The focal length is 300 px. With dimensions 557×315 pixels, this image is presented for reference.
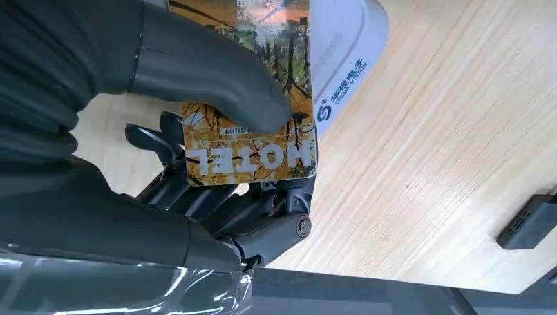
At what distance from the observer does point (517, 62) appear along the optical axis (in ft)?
0.682

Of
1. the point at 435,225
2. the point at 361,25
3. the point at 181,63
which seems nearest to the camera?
the point at 181,63

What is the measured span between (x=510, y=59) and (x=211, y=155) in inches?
8.61

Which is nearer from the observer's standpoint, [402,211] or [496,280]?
[402,211]

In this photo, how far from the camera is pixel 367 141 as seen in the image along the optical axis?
212 mm

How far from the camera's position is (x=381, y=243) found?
29.1cm

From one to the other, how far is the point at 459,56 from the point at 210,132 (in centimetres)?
17.3

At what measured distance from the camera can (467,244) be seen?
1.108 feet

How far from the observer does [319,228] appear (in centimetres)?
25.2

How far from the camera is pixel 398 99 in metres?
0.198

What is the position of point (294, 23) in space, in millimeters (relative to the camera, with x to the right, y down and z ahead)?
(6, -52, 114)

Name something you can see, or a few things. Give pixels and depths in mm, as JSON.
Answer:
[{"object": "yellow-brown hotel card", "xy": [249, 152], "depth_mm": 121}, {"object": "sensor", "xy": [343, 38], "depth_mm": 149}]

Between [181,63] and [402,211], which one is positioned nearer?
[181,63]

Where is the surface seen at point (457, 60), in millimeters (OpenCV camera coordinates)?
(118, -64, 193)

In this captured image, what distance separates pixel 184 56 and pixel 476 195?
1.020 feet

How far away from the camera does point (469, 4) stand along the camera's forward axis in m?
0.173

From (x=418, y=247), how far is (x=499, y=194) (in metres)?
0.097

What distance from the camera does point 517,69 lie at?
0.695ft
